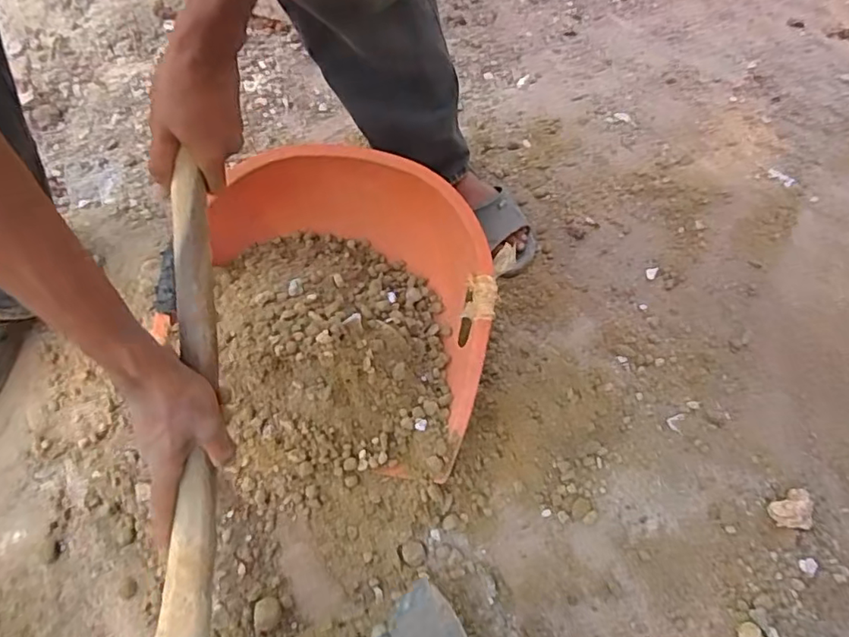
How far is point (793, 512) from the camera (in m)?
0.735
